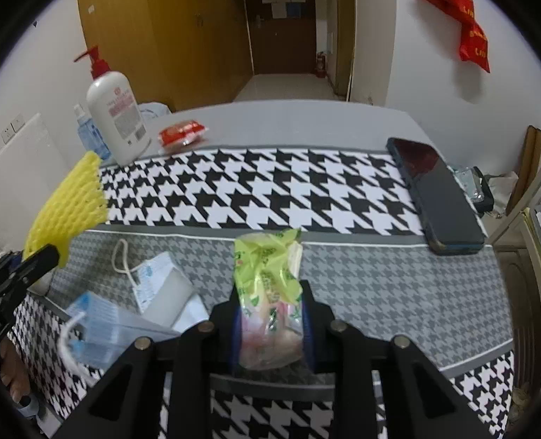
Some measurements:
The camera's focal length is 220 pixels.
Please verify whether the lens is less than 54 centimetres from pixel (349, 154).
A: Yes B: No
-> A
Which of pixel (200, 81) or pixel (277, 96) is the shorter distance from the camera?
A: pixel (200, 81) B: pixel (277, 96)
-> A
Pixel (175, 143) or pixel (136, 73), which one's closer?
A: pixel (175, 143) B: pixel (136, 73)
-> A
